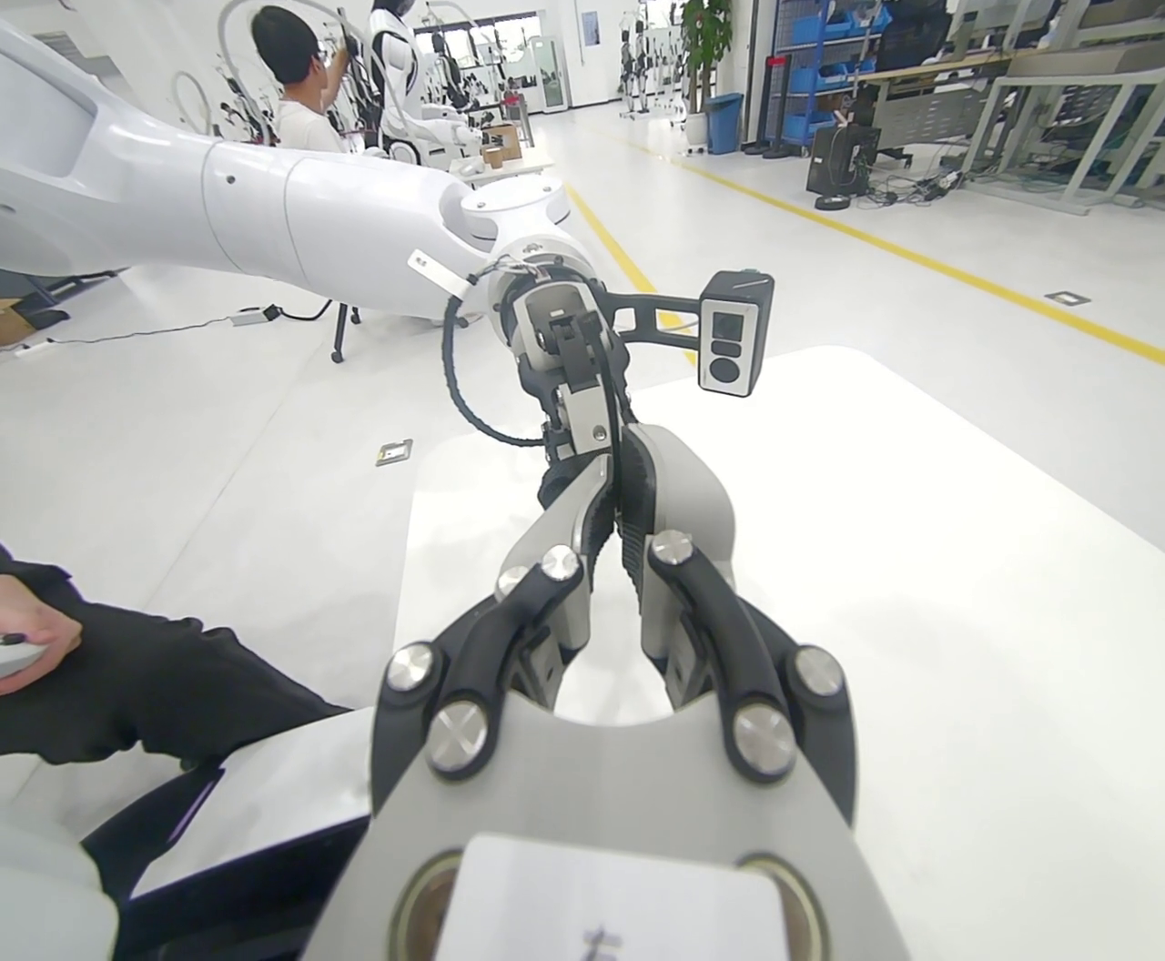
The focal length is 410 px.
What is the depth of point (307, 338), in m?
2.460
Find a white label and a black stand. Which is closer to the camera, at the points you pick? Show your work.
White label: at (523, 899), depth ≈ 4.4 cm
Black stand: at (341, 321), depth ≈ 228.1 cm
Compare the depths: 4.4 < 228.1
Closer to the camera: white label
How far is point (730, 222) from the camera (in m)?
3.030
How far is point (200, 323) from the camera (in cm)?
278.0
